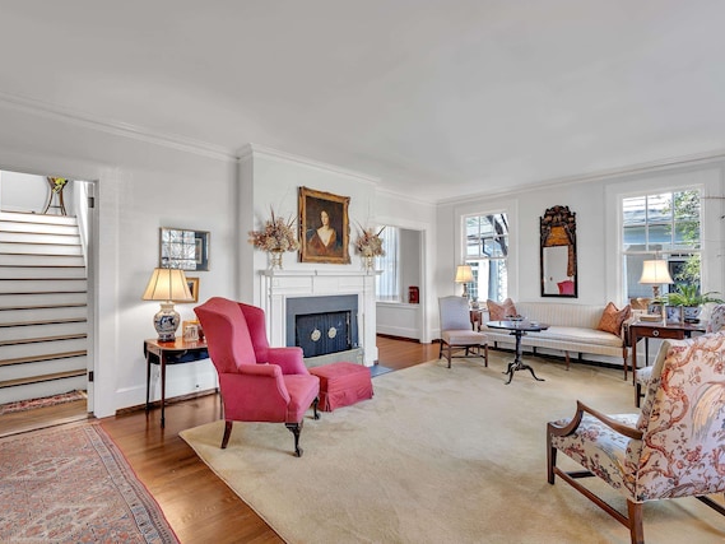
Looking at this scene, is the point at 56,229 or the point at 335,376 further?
the point at 56,229

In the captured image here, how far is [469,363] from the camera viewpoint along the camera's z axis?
5234mm

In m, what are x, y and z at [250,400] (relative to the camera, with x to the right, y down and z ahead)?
(-0.80, 0.93, 2.73)

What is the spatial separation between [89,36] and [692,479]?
395 centimetres

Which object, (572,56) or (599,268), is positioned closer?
(572,56)

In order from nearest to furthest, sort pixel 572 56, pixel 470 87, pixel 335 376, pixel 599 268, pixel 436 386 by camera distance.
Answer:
pixel 572 56
pixel 470 87
pixel 335 376
pixel 436 386
pixel 599 268

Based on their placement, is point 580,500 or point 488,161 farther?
point 488,161

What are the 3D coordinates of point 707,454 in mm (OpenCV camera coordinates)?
(1522, 803, 1576)

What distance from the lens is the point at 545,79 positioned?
107 inches

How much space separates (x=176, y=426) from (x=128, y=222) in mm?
1934

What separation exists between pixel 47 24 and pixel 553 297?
6.15 m

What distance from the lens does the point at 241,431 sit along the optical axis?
10.1 feet

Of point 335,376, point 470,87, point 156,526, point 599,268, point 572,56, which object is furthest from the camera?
point 599,268

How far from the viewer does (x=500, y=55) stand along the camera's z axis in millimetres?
2419

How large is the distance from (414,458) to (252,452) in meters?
1.16

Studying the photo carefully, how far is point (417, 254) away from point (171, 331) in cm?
487

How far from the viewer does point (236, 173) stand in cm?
443

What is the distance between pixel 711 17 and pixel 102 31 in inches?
137

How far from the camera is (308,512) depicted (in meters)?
2.02

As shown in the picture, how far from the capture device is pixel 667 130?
3651mm

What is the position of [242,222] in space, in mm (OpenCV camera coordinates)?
(-1360, -567, 4331)

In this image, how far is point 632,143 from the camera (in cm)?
402

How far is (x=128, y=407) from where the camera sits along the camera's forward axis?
363cm
